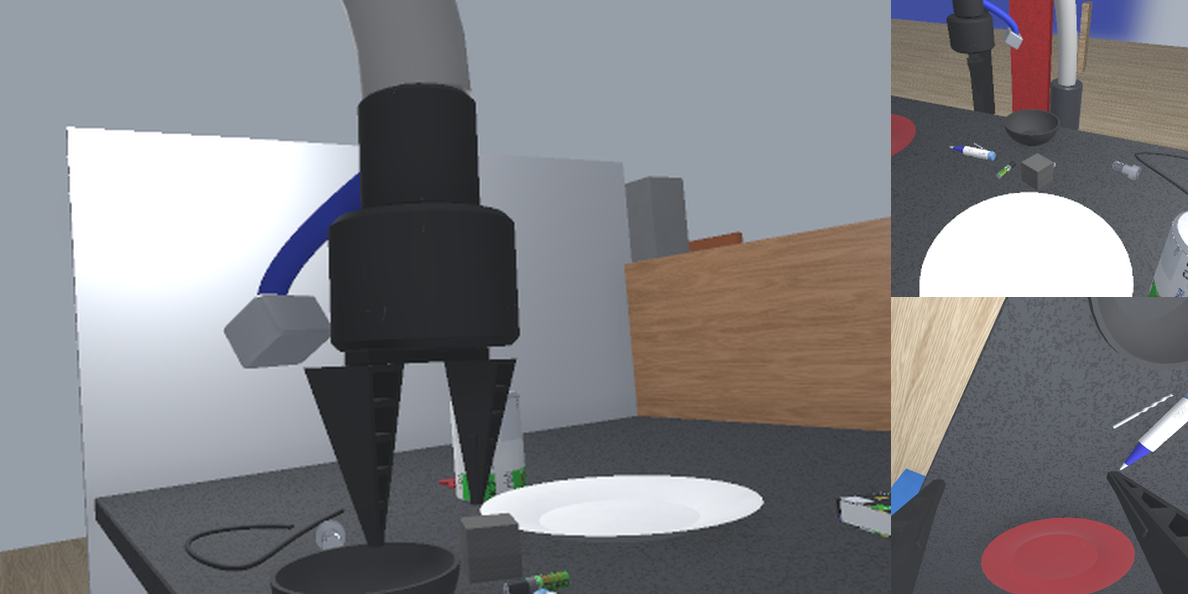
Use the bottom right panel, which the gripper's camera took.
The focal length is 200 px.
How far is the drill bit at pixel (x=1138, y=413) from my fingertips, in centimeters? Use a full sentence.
The gap from the gripper tips to the drill bit at pixel (x=1138, y=413) is around 13.7cm.
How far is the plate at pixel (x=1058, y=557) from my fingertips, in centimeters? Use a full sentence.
The gap from the gripper tips to the plate at pixel (x=1058, y=557) is around 25.6cm.
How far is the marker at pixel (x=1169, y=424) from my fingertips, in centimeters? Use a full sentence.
The gap from the gripper tips to the marker at pixel (x=1169, y=424) is around 14.7cm.
